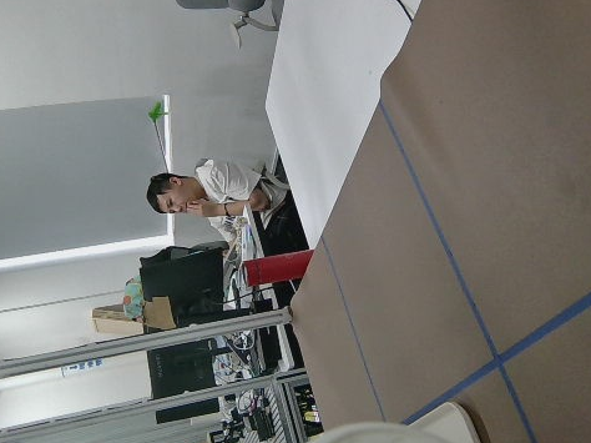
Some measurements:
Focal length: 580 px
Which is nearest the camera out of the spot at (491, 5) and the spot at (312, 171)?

spot at (491, 5)

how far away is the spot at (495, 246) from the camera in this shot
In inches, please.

25.0

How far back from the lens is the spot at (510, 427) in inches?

25.9

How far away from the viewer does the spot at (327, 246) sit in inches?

45.7

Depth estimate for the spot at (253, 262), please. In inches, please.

54.2

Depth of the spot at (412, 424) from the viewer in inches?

34.5

